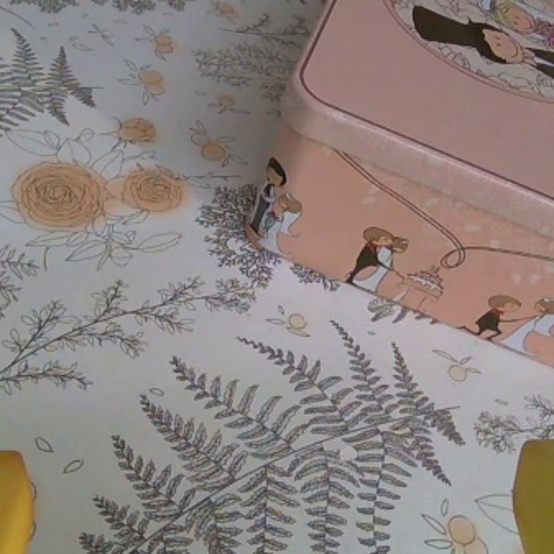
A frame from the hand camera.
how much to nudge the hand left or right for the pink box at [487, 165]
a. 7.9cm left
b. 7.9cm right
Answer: b
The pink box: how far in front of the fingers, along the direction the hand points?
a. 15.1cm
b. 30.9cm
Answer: a
